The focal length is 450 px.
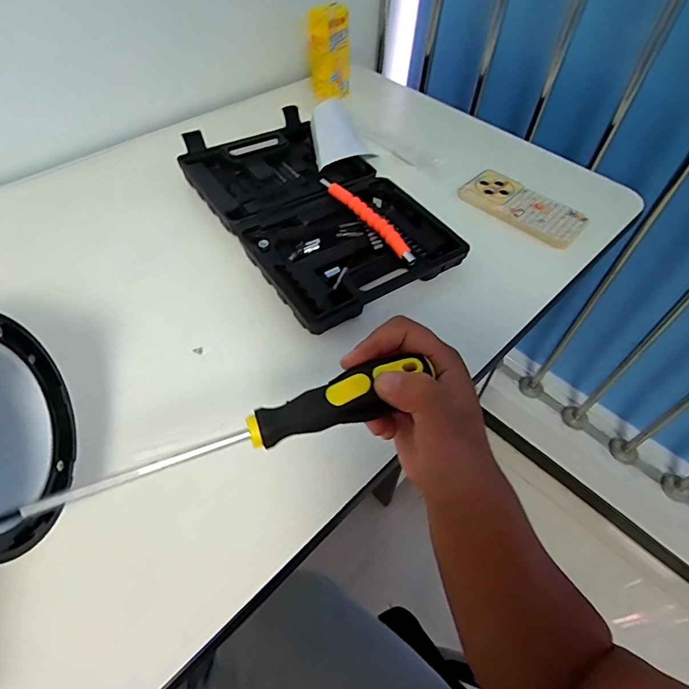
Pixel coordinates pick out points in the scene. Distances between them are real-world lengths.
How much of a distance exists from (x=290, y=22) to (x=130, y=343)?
0.767 meters

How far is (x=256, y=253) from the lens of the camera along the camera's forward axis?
467 millimetres

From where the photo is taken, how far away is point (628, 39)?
59.5cm

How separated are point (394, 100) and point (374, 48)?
11.9 centimetres

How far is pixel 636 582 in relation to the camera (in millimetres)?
1077

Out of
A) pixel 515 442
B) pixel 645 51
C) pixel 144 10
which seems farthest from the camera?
pixel 515 442

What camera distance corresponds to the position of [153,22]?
83.9 cm

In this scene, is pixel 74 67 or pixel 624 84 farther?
pixel 74 67

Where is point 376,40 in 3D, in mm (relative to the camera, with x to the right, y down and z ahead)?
(66, -614, 883)

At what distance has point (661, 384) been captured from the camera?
3.232ft

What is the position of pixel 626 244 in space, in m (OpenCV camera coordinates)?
(0.493, -0.175, 0.767)

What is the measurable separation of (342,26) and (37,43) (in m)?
0.553

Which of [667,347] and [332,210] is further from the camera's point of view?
[667,347]

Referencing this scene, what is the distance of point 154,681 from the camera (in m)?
0.317

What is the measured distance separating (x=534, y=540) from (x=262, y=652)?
12.28 inches

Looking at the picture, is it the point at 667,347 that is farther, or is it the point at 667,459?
the point at 667,459

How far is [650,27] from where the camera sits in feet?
1.849

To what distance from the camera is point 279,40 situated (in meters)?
0.892

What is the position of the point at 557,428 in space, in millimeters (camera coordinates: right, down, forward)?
(528, 207, 1107)

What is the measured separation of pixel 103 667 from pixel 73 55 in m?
0.972

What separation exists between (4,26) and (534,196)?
2.984 feet

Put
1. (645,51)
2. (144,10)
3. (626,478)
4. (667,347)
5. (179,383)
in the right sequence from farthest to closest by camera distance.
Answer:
1. (626,478)
2. (667,347)
3. (144,10)
4. (645,51)
5. (179,383)

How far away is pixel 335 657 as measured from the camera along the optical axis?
45.8 cm
